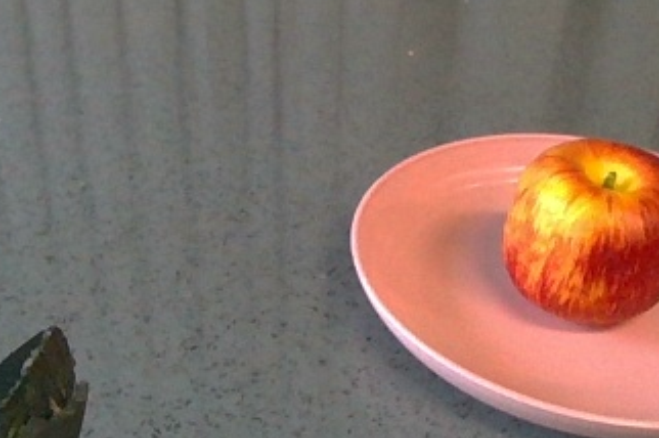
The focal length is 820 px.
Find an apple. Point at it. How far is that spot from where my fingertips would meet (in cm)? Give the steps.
Where the fingertips would meet: at (400, 339), depth ≈ 10.2 cm
Apple: at (600, 217), depth ≈ 29.2 cm
Ahead = object depth - fingertip depth = 29.2 - 10.2 = 19.0 cm
Right of the fingertips ≈ 8.8 cm
Down from the fingertips ≈ -0.3 cm
Distance = √(ahead² + right² + down²) = √(19.0² + 8.8² + (-0.3)²) = 20.9 cm
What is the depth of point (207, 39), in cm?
61.7
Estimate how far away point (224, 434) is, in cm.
28.3
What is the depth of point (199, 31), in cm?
63.4
